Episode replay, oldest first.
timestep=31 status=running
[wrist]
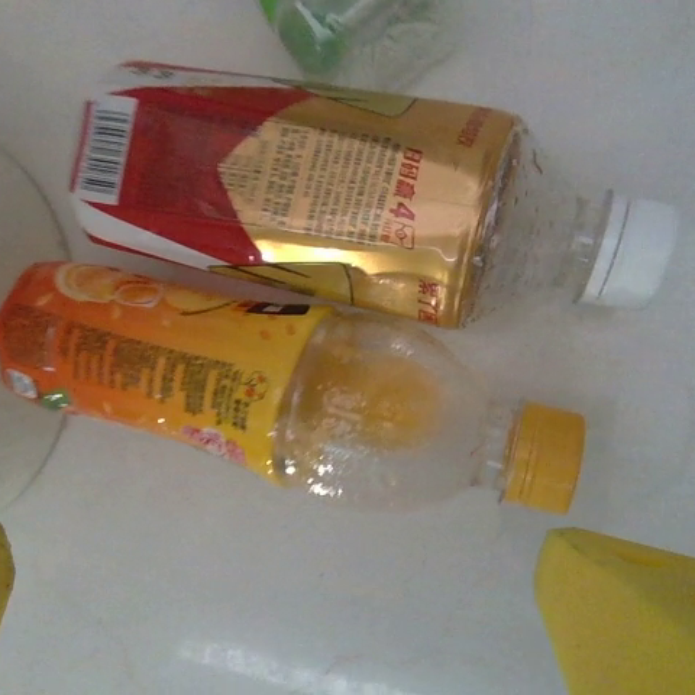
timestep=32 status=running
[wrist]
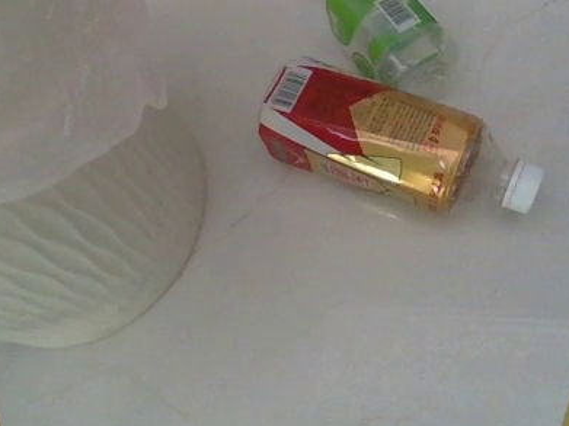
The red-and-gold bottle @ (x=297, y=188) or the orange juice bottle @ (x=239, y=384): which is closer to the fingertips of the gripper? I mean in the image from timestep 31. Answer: orange juice bottle
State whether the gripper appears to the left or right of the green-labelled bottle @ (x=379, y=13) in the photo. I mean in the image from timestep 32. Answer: left
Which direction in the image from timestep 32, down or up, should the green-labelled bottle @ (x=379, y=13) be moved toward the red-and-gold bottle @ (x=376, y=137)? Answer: down
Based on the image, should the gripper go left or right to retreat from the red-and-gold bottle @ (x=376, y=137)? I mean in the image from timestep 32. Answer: left
